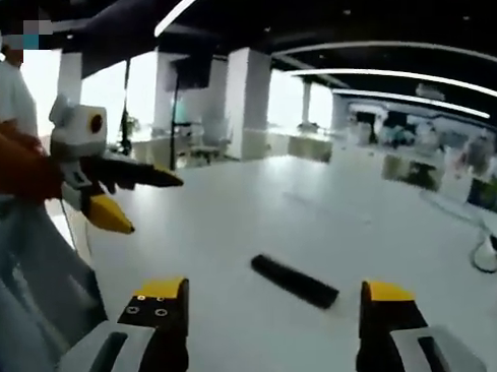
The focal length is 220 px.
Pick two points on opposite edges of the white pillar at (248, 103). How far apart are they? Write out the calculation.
Real span ≈ 83.4 cm
Edge pixels: (225, 102), (267, 105)
Span in pixels = √((267 − 225)² + (105 − 102)²) = 42 px
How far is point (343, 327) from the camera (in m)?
0.22
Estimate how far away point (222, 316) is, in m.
0.23
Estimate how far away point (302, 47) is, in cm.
349.8
